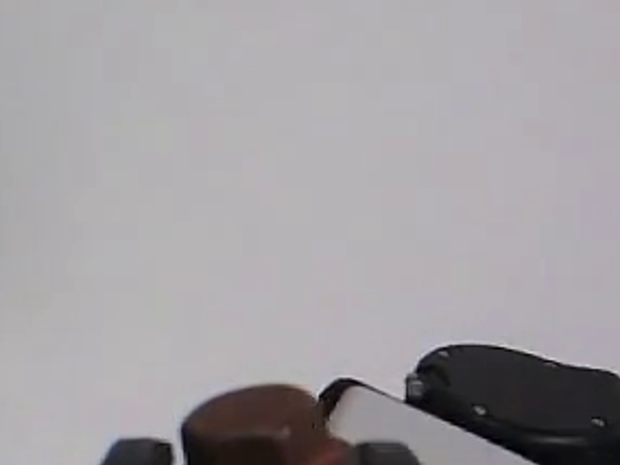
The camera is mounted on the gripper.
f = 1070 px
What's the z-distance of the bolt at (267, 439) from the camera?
~10.6 cm
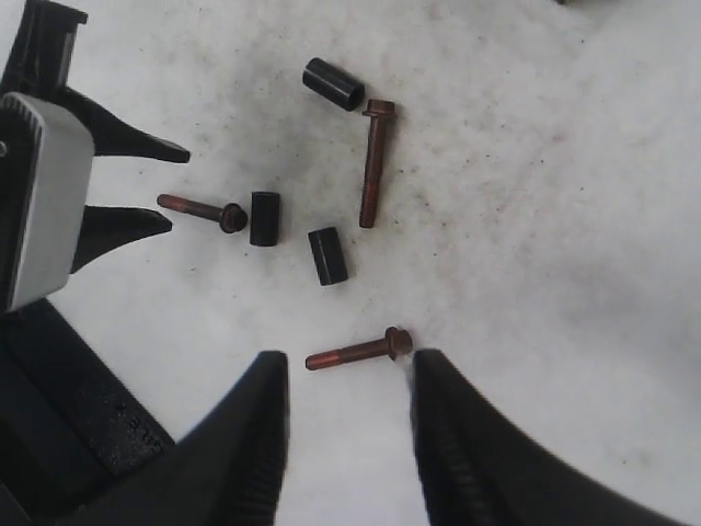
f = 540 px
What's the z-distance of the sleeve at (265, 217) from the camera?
~33.6 cm
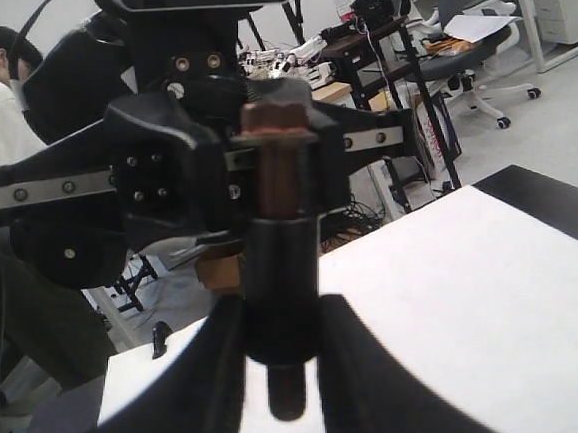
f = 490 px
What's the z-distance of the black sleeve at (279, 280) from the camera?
~10.6 cm
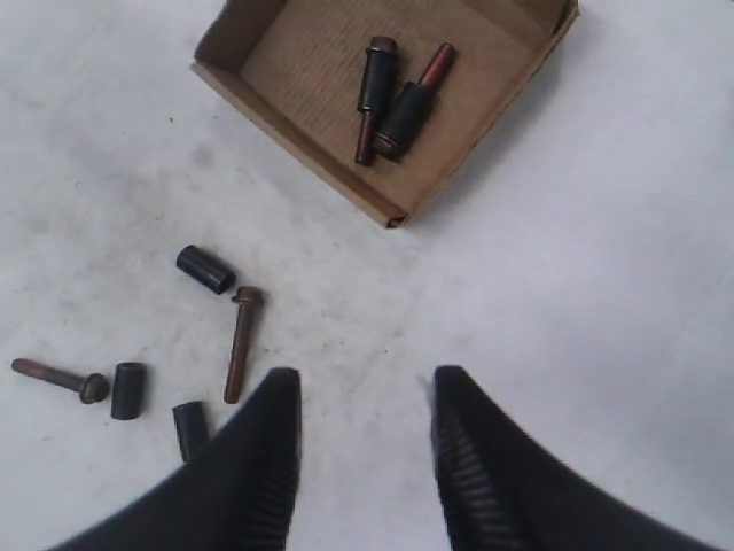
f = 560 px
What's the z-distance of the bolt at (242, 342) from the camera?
~34.9 cm
